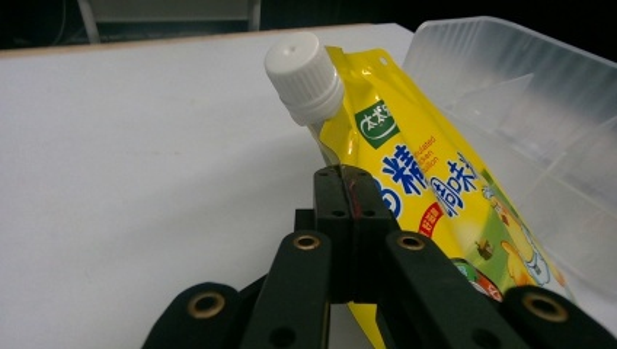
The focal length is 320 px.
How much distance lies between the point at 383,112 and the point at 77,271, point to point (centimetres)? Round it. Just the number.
17
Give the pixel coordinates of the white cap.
301,74
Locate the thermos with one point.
No thermos visible
